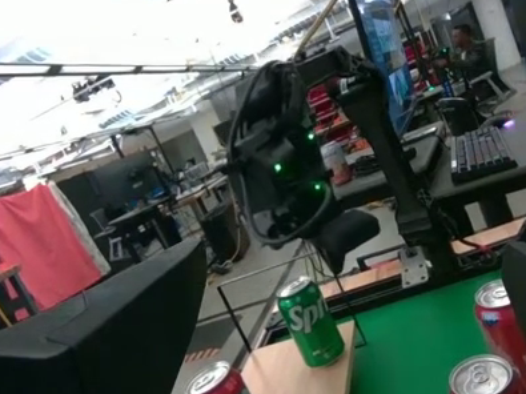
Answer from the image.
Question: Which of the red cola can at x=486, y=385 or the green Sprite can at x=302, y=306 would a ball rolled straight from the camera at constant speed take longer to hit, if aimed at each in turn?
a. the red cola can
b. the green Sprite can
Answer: b

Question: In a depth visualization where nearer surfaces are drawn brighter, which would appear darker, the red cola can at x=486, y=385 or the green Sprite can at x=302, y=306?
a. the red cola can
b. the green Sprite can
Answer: b

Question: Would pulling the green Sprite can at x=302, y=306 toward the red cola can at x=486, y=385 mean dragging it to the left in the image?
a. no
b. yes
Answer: a

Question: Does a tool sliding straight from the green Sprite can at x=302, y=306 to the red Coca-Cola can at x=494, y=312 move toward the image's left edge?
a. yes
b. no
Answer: b

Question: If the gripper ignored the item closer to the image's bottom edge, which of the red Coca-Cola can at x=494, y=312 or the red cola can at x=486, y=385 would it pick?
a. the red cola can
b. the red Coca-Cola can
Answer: b

